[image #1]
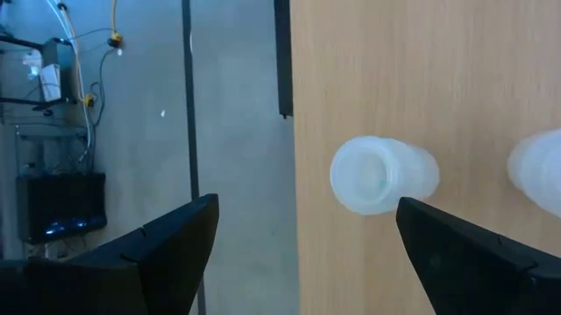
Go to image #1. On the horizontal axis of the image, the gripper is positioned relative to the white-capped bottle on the left.
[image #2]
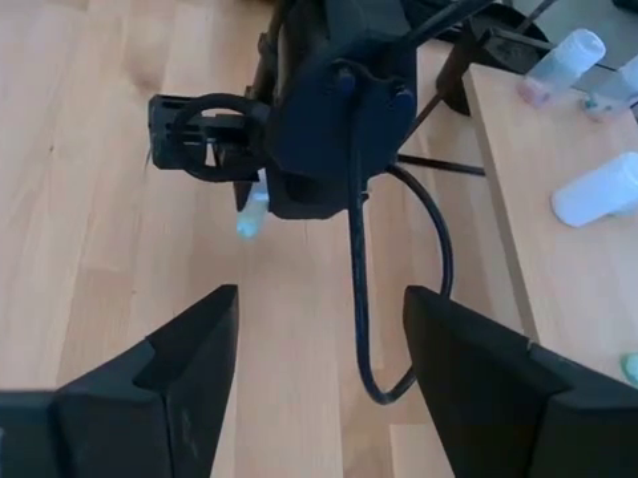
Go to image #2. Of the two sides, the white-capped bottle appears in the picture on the right.
